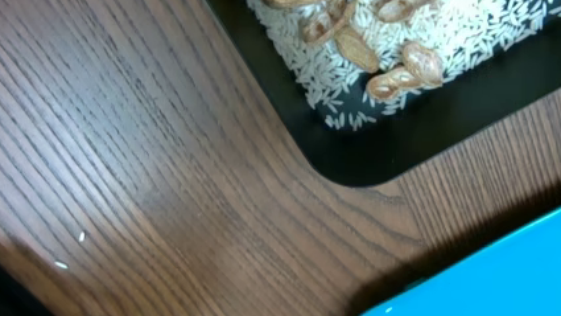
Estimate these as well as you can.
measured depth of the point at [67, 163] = 8 inches
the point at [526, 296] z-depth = 9 inches
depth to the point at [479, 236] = 9 inches
